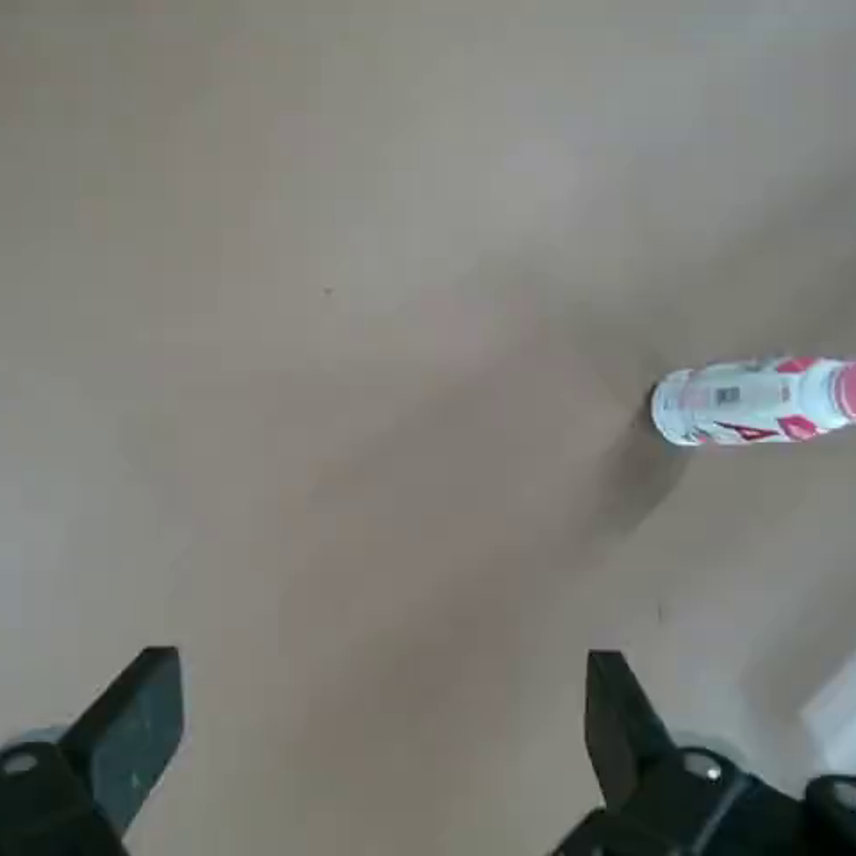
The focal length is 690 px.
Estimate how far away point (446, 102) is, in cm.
56.0
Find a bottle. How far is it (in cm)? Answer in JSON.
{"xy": [760, 402], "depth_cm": 49.2}
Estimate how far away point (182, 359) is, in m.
0.497
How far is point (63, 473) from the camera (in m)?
0.472
